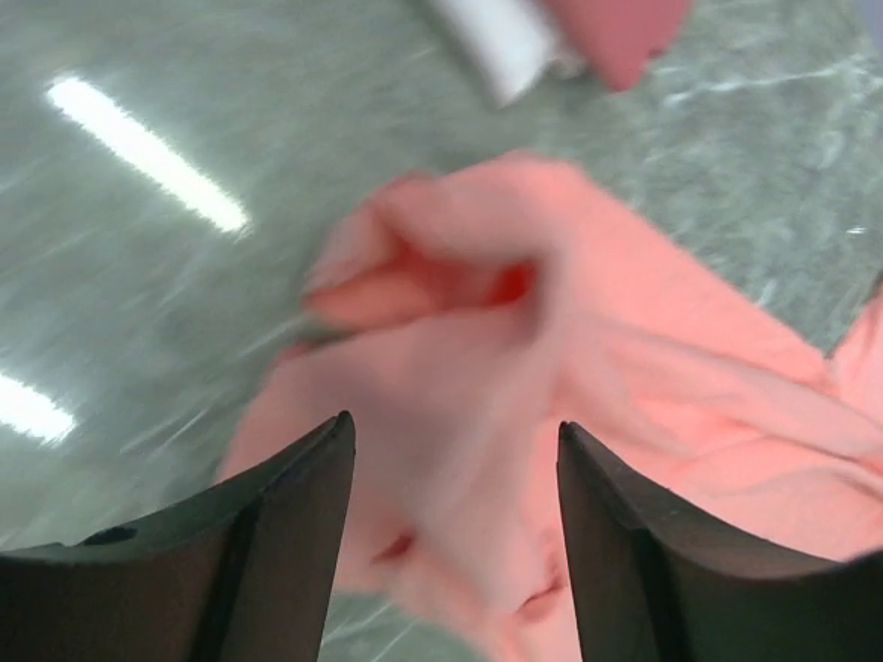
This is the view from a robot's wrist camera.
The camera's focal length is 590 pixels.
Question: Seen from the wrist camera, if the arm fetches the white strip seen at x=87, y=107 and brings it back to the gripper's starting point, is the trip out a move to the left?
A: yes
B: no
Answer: A

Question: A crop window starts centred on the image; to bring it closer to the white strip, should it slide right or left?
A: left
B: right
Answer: A

